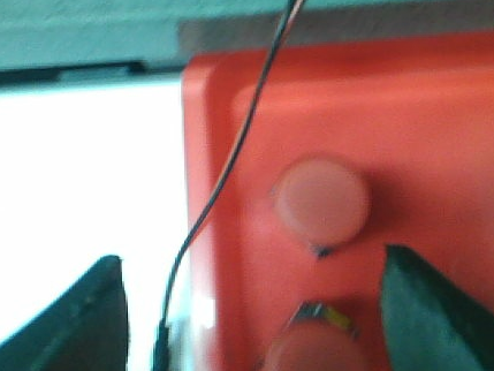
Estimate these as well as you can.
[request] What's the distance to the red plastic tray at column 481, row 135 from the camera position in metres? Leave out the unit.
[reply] 0.301
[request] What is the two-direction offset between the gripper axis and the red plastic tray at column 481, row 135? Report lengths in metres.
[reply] 0.118 right; 0.033 down
